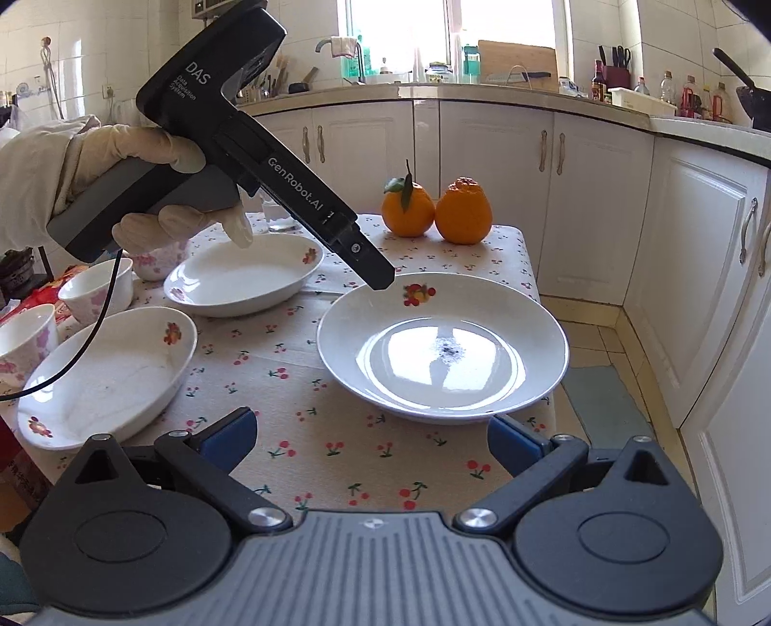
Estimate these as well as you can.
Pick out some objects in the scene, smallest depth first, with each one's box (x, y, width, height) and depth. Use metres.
1. white plate: [18, 307, 179, 144]; 0.275 m
2. white plate: [317, 273, 252, 151]; 0.277 m
3. white floral bowl: [59, 258, 74, 68]; 0.298 m
4. white floral bowl: [127, 239, 63, 42]; 0.401 m
5. white plate: [164, 234, 160, 83]; 0.415 m
6. orange fruit: [435, 178, 58, 67]; 0.450 m
7. orange fruit: [381, 173, 54, 64]; 0.475 m
8. gray floor mat: [562, 365, 92, 83]; 0.868 m
9. green plastic bottle: [463, 45, 17, 32]; 1.012 m
10. glass sauce bottle: [591, 60, 16, 42]; 1.021 m
11. wooden cutting board: [479, 40, 79, 52]; 1.127 m

